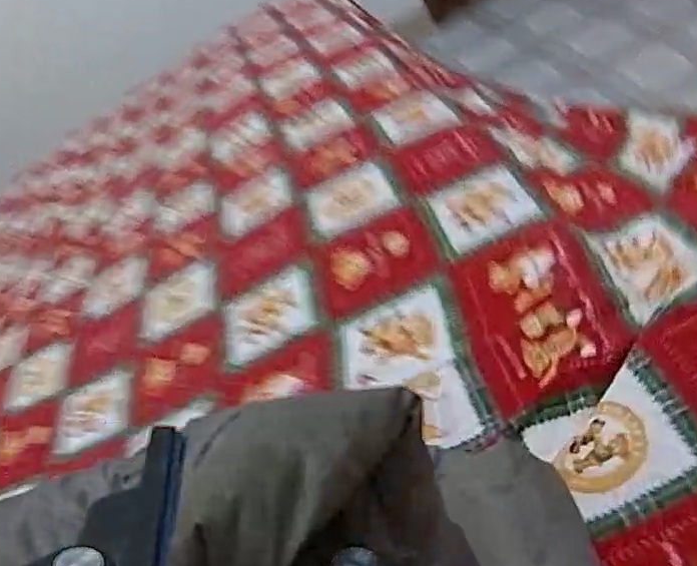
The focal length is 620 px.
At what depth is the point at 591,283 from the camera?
1.173ft

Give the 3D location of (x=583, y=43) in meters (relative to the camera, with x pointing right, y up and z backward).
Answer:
(0.741, 0.703, -1.663)

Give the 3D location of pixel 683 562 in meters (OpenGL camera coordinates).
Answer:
(0.140, -0.106, -0.199)

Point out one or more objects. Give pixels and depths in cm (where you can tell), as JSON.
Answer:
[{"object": "garment", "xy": [304, 458]}, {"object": "bare white mattress", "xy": [626, 38], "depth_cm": 158.0}]

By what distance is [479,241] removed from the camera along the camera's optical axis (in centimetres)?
43.4

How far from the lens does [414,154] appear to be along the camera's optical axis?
0.553 meters

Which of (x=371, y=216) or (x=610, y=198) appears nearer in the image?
(x=610, y=198)

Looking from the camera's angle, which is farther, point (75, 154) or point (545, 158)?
point (75, 154)

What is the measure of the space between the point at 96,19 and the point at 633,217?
2.001 meters

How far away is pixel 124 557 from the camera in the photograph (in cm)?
7.5

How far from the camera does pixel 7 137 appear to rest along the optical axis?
1.992 m

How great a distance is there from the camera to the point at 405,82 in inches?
26.21

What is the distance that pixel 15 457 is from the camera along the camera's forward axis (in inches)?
20.19

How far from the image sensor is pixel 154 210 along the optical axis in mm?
753

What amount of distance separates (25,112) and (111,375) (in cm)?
185.8

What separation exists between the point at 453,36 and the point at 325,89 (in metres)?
1.566

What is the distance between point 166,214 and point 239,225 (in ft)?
0.532

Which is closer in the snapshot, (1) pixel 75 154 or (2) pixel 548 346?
(2) pixel 548 346
